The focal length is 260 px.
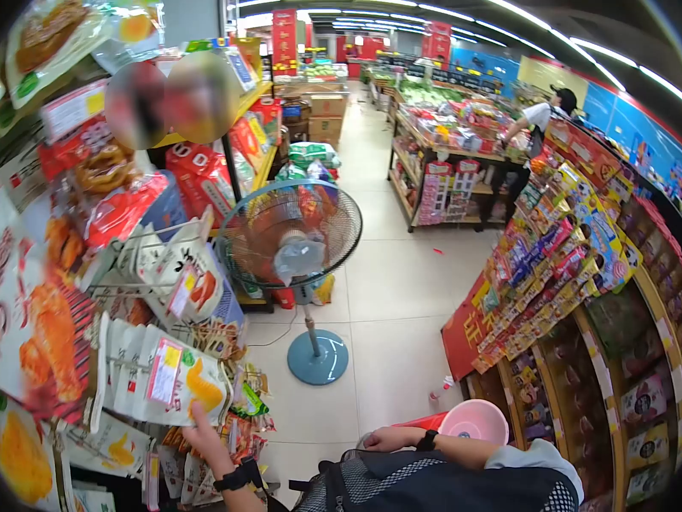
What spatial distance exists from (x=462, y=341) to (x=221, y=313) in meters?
1.38

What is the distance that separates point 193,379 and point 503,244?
3.943 feet

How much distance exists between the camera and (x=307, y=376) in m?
1.41

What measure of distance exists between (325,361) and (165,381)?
54.83 inches

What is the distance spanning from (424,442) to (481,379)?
3.826 feet

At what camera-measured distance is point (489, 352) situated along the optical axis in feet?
3.43

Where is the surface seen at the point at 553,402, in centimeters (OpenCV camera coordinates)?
(80.9, 54.9, 62.3)

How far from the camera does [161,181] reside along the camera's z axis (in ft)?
1.25

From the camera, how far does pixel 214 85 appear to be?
92.8 cm

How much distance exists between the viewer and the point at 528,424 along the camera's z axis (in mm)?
764

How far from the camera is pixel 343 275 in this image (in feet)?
6.70

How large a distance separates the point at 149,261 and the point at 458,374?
167.2 cm

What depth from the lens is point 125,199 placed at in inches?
12.13

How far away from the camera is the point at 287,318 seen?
1.64 meters

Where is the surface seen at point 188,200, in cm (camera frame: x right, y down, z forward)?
(-70.0, -25.7, 104.2)

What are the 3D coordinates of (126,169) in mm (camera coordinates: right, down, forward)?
(-336, -138, 292)

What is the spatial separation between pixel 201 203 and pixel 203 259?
1.914 feet

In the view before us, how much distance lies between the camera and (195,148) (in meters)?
1.08

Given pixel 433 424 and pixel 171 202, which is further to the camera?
pixel 433 424
